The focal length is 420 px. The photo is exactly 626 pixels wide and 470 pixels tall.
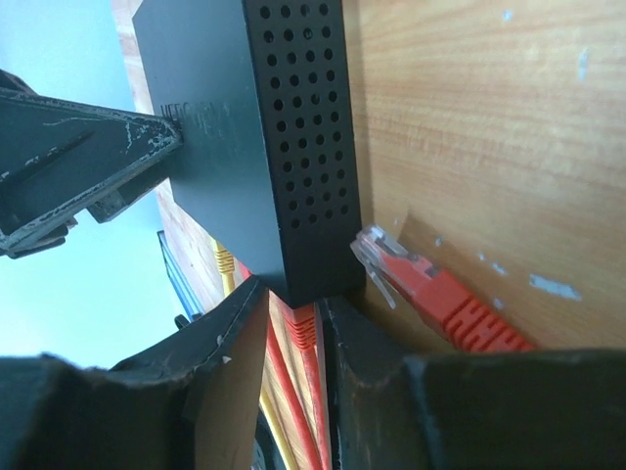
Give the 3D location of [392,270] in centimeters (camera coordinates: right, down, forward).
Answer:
(1.8, 0.8, 9.7)

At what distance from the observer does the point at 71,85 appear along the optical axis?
496mm

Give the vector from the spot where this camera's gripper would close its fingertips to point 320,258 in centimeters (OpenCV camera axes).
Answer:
(0.8, -1.1, -3.2)

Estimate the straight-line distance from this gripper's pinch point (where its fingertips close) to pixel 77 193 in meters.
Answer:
0.104

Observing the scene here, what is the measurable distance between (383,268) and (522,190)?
0.126ft

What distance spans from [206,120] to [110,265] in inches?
21.27

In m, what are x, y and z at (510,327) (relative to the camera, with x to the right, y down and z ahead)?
(0.037, 0.018, 0.079)

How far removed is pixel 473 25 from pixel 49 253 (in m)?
0.623

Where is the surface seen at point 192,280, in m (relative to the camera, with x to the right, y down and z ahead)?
(-0.131, 0.049, 0.456)

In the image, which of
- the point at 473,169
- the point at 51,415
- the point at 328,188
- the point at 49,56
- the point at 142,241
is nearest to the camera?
the point at 51,415

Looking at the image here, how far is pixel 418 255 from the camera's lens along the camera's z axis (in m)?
0.099

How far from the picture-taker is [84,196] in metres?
0.177

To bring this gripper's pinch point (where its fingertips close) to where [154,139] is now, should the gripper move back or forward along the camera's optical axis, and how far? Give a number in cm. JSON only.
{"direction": "forward", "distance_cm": 3.1}

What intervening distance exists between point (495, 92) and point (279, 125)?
52mm

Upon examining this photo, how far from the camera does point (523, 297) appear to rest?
3.02 inches

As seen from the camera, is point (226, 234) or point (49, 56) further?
point (49, 56)

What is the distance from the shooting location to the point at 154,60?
0.197m

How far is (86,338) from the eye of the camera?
628 mm

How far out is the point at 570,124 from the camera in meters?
0.061

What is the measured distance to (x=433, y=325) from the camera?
87mm

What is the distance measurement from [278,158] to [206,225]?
90 millimetres

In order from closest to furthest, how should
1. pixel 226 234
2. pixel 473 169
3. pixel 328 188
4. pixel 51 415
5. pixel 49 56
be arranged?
pixel 51 415 → pixel 473 169 → pixel 328 188 → pixel 226 234 → pixel 49 56

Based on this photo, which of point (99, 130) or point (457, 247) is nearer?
point (457, 247)

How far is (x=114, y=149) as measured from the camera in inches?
7.01

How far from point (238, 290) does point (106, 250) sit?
55.0 cm

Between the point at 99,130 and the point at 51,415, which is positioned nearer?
the point at 51,415

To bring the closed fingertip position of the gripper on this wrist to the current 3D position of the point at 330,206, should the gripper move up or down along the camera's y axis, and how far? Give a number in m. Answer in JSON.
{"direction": "up", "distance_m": 0.025}
